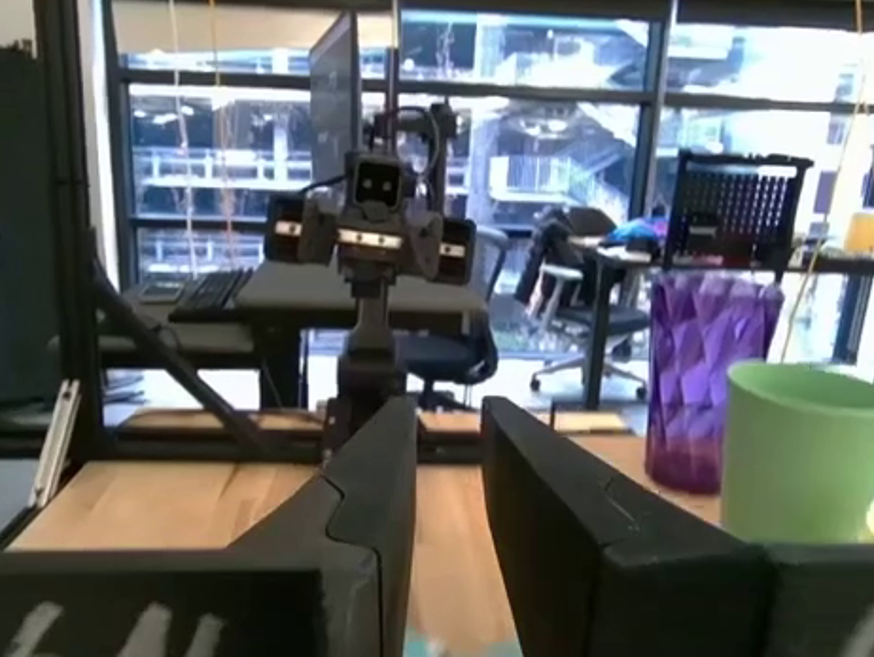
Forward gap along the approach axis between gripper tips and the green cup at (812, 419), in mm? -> about 168 millimeters
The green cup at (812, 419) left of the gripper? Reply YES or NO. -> NO
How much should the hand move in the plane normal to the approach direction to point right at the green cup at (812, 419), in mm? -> right by 194 millimeters, down by 98 millimeters
